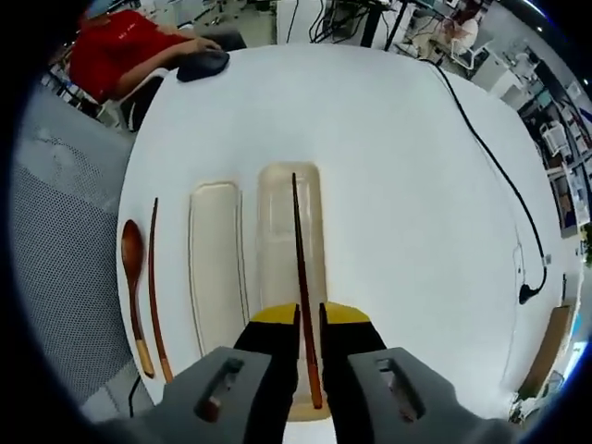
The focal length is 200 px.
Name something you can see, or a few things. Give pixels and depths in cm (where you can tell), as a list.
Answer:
- open cutlery case (289,231): 16.9 cm
- dark wooden chopstick (302,277): 15.7 cm
- wooden spoon (135,282)
- black cable (484,147)
- white table (416,185): 19.3 cm

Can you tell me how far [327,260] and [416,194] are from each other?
12.2cm

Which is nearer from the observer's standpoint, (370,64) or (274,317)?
(274,317)

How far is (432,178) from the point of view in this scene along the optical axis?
198 millimetres

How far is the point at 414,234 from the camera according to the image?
7.00 inches

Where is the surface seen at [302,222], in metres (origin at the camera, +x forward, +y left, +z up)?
(0.170, 0.003, -0.005)

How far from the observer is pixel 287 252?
165 mm

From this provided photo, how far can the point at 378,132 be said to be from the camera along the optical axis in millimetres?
210

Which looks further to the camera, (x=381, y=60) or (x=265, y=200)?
(x=381, y=60)

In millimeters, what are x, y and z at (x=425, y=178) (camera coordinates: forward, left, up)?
(197, -140, 45)

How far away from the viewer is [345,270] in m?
0.166

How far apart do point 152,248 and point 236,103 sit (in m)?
0.203

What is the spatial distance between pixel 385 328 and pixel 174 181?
26.5 centimetres

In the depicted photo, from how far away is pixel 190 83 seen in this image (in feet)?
0.748

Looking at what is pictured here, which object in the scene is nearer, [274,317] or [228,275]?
[274,317]

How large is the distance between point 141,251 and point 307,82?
0.295 metres

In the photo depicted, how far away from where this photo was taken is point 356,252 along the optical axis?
0.560 feet

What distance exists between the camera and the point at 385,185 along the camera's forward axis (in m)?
0.190
